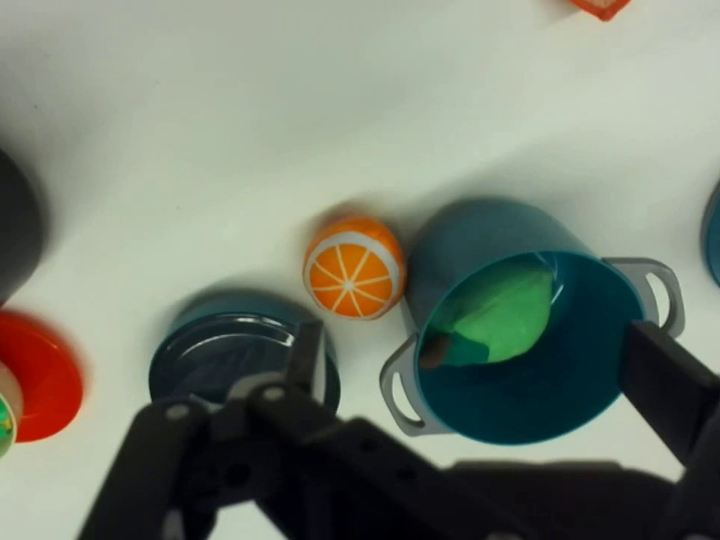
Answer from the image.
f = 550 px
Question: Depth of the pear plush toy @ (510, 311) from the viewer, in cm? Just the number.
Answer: 27.9

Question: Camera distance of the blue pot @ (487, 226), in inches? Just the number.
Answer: 11.0

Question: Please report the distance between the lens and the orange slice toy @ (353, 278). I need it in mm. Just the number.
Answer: 277

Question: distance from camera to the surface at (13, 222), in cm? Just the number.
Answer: 25.8

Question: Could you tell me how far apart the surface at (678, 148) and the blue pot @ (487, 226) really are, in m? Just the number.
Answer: 0.127

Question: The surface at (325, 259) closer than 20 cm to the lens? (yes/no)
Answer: No

